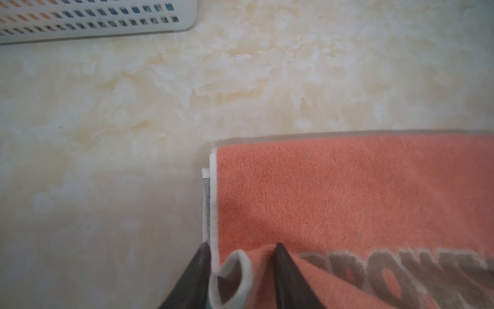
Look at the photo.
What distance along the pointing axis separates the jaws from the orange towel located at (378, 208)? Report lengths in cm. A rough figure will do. roughly 4 centimeters
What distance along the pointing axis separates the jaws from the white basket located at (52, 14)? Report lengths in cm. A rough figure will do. roughly 14 centimeters
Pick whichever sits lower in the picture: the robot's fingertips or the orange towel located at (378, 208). the robot's fingertips
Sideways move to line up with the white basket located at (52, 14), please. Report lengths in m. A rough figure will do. 0.17 meters to the left
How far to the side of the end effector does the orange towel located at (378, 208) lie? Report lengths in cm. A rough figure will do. 10 centimeters to the right
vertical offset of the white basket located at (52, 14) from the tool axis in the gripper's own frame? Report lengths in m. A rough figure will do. 0.12 meters up
